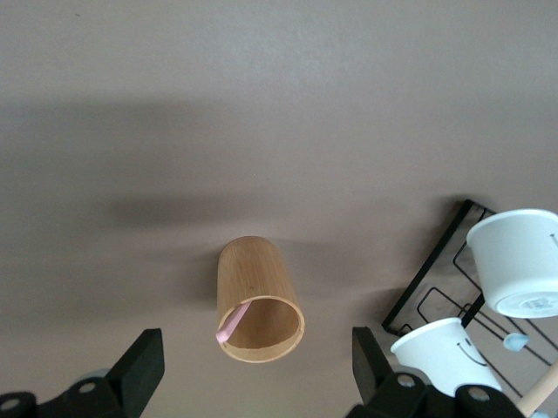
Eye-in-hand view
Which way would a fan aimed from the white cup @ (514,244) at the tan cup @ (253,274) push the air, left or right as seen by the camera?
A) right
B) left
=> B) left
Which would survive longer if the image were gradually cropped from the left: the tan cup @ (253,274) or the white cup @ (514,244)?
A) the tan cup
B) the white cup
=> B) the white cup
